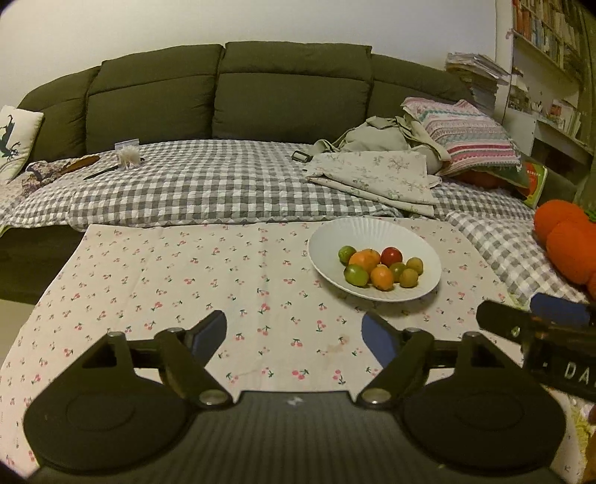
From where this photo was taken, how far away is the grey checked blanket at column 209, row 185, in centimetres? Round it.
It's roughly 54 centimetres from the lens.
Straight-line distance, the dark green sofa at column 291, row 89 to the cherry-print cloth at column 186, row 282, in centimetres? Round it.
Roughly 83 centimetres.
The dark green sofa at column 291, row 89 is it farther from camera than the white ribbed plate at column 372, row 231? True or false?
True.
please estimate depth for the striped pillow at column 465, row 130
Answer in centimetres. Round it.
The depth is 65 centimetres.
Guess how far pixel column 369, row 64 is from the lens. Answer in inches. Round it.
About 35 inches from the camera.
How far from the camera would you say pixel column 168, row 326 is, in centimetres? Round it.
32 centimetres from the camera.
